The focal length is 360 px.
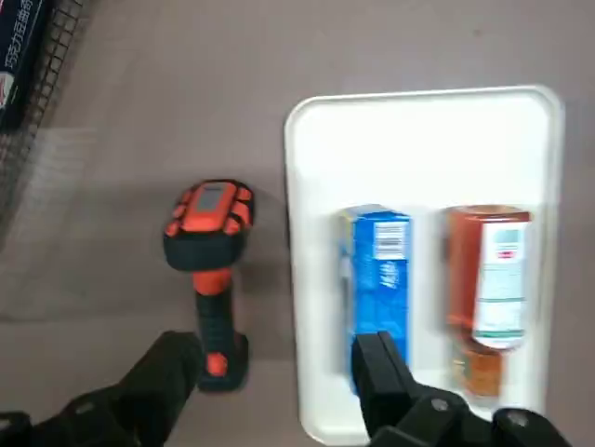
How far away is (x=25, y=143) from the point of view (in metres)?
0.36

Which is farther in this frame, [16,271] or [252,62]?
[16,271]

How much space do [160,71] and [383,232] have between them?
26.2 centimetres

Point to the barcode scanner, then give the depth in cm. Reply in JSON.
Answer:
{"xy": [215, 278], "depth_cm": 31.1}

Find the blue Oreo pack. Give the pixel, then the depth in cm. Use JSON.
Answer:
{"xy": [379, 275], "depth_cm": 32.1}

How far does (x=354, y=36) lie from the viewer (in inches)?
13.34

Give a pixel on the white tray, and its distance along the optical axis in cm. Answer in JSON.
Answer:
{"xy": [423, 150], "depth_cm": 35.6}

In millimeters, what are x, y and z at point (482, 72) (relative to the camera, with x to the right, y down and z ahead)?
(175, -149, 343)

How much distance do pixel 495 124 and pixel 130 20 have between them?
0.37 meters

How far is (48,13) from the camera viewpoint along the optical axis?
0.32m

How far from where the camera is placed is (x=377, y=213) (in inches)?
12.54

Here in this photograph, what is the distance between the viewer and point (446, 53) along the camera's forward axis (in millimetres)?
340

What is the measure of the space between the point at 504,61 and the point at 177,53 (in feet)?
1.03

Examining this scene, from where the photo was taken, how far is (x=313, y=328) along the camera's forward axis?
0.39 meters

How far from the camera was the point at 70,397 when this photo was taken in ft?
1.35

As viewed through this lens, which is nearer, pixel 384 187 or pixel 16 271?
pixel 384 187

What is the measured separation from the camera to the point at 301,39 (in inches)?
13.38

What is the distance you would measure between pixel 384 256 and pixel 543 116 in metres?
0.21

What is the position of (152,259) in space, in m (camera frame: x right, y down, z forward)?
(-0.157, 0.034, 0.382)
